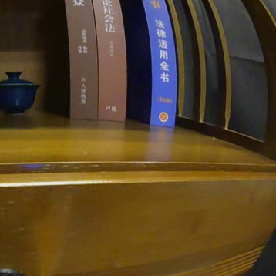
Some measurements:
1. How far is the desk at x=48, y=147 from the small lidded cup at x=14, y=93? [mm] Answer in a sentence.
The 3D distance between the desk at x=48, y=147 and the small lidded cup at x=14, y=93 comes to 206 mm.
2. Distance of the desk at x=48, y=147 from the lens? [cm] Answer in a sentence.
The depth of the desk at x=48, y=147 is 14.2 cm.
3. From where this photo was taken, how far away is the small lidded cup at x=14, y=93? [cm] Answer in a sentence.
Relative to the camera, the small lidded cup at x=14, y=93 sits at a depth of 30.2 cm.
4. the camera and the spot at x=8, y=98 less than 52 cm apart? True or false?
True.
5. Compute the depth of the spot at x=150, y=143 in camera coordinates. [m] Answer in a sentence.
Along the camera's viewing axis, the spot at x=150, y=143 is 0.203 m out.
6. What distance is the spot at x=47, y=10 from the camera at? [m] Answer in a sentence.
Seen from the camera, the spot at x=47, y=10 lies at a depth of 0.421 m.
